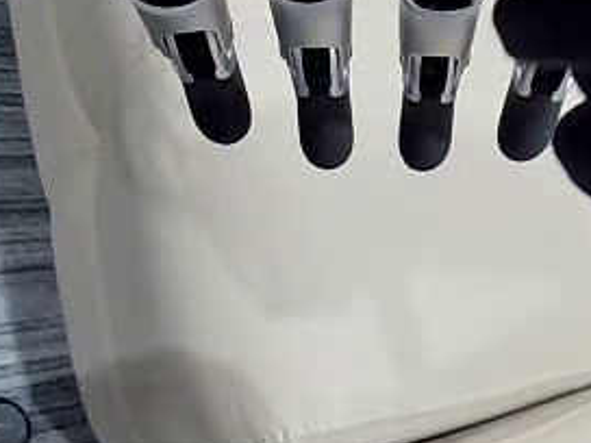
Input: Work out how far the surface at x=511, y=14 is from the camera's viewpoint. Measure in inches. Return JSON.
Output: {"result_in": 2.3}
Input: Work out how far the surface at x=433, y=40 is from the camera's viewpoint. Measure in inches. Return JSON.
Output: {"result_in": 5.4}
Input: Work out how far the surface at x=51, y=433 is from the camera's viewpoint. Measure in inches. Return JSON.
Output: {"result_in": 23.1}
